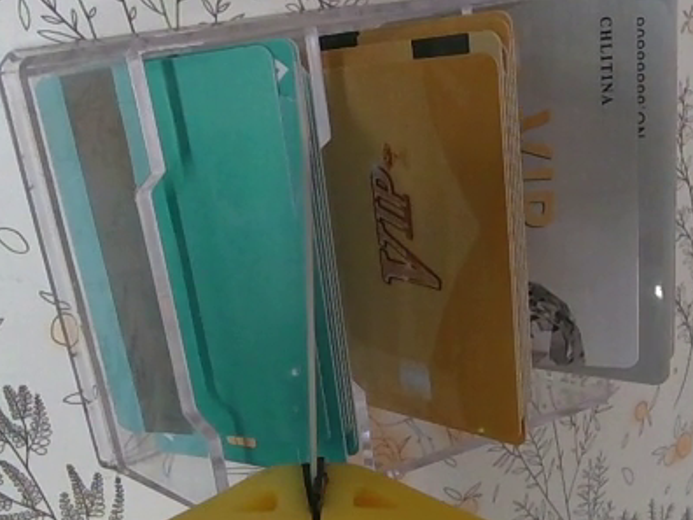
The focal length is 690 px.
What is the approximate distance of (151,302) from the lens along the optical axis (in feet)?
0.493

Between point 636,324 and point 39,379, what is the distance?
14.2 centimetres

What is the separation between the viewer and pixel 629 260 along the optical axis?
0.512ft

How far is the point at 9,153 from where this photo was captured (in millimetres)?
148

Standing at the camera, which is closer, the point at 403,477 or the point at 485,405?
the point at 485,405

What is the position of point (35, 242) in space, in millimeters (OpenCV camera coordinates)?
(-73, -4, 155)

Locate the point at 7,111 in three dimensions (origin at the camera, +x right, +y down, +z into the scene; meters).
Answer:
(-0.075, -0.033, 0.146)

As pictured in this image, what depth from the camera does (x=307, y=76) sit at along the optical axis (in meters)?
0.127

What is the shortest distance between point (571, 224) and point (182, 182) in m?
0.087

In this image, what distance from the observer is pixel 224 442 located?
0.158 m

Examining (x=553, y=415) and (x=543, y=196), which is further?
(x=553, y=415)

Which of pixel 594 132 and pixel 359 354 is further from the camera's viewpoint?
pixel 359 354

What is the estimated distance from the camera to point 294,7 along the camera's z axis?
178 millimetres

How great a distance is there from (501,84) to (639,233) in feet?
0.161

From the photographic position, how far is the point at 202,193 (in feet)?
0.449

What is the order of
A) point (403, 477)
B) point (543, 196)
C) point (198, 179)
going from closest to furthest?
point (198, 179), point (543, 196), point (403, 477)

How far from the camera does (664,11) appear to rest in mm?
139

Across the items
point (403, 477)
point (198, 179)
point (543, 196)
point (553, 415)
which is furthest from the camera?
point (553, 415)

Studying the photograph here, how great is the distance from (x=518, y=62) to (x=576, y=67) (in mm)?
12

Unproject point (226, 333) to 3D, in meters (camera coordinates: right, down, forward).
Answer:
(-0.026, 0.016, 0.146)

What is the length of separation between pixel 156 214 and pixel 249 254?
21 mm

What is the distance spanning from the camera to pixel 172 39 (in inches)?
6.13

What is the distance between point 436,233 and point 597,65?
0.048 metres
